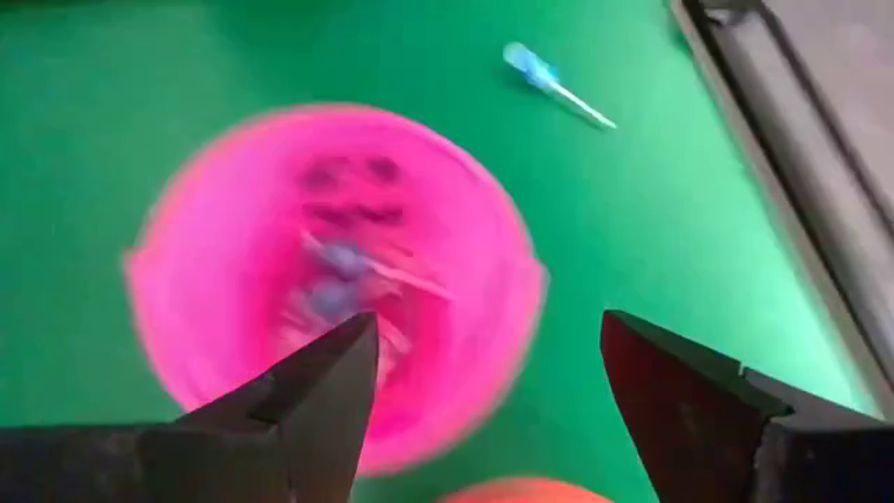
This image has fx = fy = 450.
Are the gripper fingertips closer than 81 millimeters to the pink bucket at [328, 266]? Reply YES or NO.

NO

